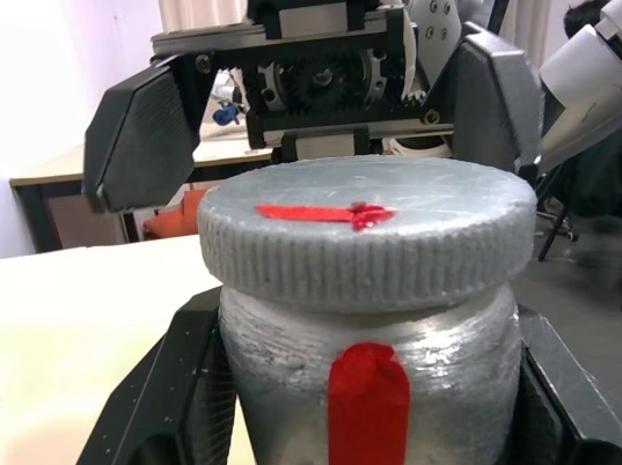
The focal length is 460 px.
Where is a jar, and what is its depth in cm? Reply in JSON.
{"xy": [367, 430], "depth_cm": 6.0}
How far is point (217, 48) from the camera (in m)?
0.135
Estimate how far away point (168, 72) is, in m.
0.120
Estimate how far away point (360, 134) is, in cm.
15.0
